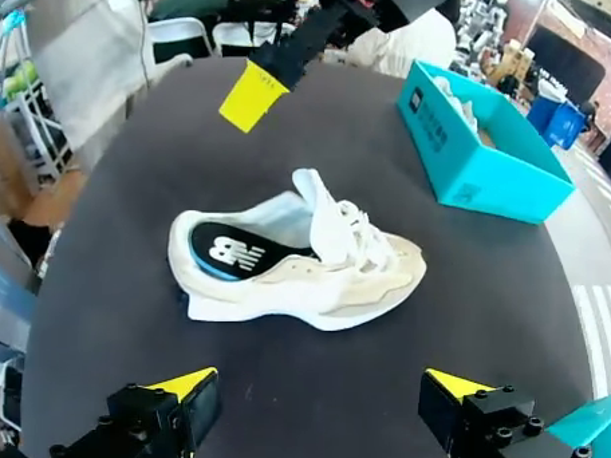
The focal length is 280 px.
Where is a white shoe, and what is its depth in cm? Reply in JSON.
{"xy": [304, 257], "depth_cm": 23.3}
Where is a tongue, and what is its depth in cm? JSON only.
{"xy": [331, 236], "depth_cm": 23.0}
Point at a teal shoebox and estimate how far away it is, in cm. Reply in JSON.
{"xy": [515, 180], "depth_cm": 38.6}
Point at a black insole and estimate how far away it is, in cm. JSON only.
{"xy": [227, 251], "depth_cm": 25.0}
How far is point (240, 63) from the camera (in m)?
0.633
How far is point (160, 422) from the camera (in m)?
0.060
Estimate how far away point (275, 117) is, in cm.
50.3
